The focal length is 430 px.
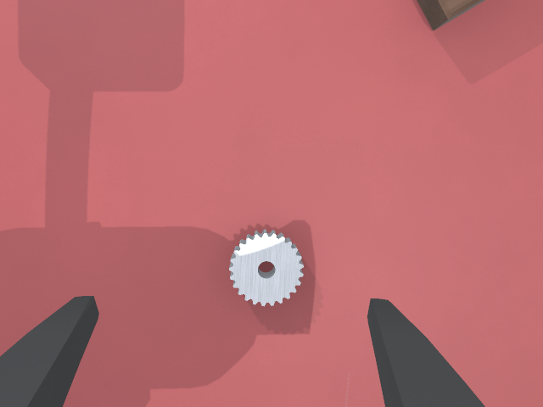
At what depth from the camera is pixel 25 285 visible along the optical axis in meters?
0.168

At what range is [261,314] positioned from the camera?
0.566 feet

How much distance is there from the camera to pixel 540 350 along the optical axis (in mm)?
178

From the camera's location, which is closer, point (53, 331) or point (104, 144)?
point (53, 331)

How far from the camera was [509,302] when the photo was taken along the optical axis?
0.176 metres

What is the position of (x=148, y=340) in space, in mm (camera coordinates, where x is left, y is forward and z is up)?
(49, 172, -55)

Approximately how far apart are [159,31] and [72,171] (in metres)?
0.063

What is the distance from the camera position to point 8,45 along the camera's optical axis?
16.0 centimetres

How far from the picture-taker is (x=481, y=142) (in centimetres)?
17.0

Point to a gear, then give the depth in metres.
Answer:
(272, 279), 0.162 metres

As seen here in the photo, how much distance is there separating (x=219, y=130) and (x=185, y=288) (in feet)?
0.211

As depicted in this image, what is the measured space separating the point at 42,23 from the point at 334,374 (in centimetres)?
17.8

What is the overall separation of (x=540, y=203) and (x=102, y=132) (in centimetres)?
17.6

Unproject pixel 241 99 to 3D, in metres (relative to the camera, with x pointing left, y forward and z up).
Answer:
(0.012, 0.165, 0.040)

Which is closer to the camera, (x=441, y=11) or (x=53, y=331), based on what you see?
(x=53, y=331)

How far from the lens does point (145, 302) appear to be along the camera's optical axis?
17.0cm

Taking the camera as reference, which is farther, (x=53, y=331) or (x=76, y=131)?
(x=76, y=131)

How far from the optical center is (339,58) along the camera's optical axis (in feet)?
0.542
